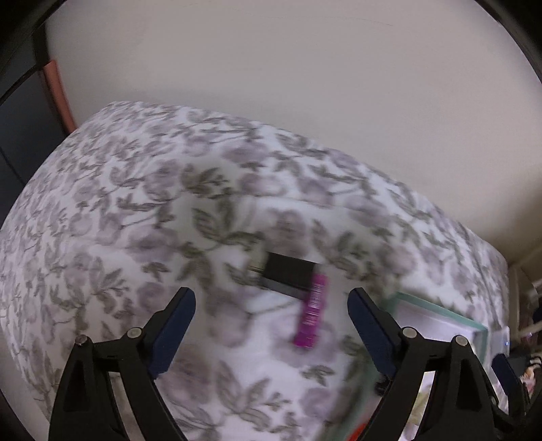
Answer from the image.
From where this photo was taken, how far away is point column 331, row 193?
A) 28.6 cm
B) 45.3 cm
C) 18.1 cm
A) 28.6 cm
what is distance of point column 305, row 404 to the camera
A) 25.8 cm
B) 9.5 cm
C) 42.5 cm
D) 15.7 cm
D) 15.7 cm
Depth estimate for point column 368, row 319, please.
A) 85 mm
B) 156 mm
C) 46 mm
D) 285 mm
A) 85 mm
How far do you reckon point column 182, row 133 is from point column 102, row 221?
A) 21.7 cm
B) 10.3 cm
A) 21.7 cm
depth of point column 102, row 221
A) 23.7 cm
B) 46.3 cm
A) 23.7 cm
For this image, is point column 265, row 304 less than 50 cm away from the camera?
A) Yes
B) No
A) Yes
